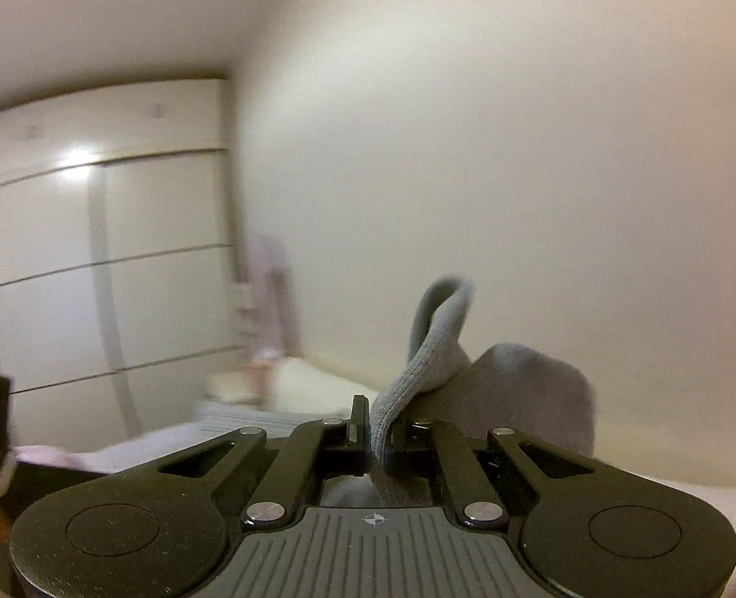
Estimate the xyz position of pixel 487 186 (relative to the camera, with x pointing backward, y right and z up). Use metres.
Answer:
(-0.602, 0.207, 0.199)

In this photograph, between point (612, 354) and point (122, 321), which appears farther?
point (122, 321)

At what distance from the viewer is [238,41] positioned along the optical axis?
5.529 feet

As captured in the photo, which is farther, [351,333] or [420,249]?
[351,333]

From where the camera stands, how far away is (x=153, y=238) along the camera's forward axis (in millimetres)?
1807

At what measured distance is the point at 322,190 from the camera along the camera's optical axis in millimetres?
1102

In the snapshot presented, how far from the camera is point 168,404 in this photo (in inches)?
70.08

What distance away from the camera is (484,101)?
56.3cm

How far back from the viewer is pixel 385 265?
2.930ft

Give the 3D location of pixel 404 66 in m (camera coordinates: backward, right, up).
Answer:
(-0.706, 0.076, 0.521)

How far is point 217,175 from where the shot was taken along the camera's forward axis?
1.980 meters

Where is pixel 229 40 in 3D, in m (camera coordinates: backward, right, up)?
(-1.655, -0.816, 1.508)

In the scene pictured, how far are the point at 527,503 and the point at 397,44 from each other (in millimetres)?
904

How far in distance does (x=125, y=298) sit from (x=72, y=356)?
0.468m

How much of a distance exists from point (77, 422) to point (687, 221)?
97.62 inches

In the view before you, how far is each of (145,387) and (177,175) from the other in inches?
47.75

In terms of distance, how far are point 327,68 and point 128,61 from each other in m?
1.599

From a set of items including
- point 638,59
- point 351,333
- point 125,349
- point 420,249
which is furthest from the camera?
point 125,349

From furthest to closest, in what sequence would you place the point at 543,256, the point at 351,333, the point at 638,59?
1. the point at 351,333
2. the point at 543,256
3. the point at 638,59

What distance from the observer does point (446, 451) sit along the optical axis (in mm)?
79

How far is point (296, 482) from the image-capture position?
6.5 cm

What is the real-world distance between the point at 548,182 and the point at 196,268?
1884mm

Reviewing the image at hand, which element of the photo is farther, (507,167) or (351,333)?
(351,333)
